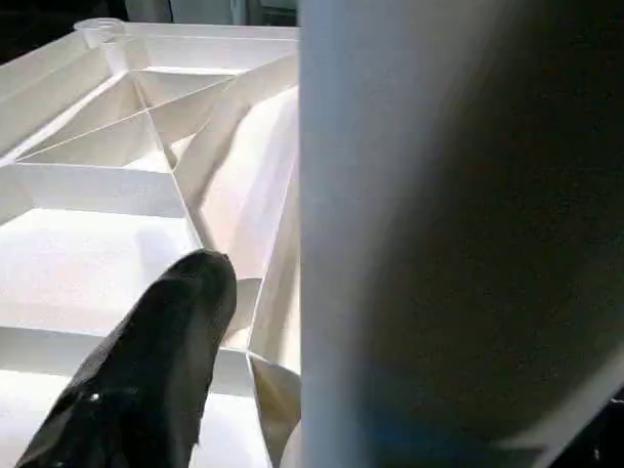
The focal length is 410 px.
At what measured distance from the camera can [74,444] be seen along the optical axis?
47 millimetres

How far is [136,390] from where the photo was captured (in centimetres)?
5.4

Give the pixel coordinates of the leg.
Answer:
(446,241)

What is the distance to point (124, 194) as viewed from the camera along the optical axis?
0.25 metres

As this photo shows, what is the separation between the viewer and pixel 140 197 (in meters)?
0.25

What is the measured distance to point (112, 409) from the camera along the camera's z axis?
0.170 ft
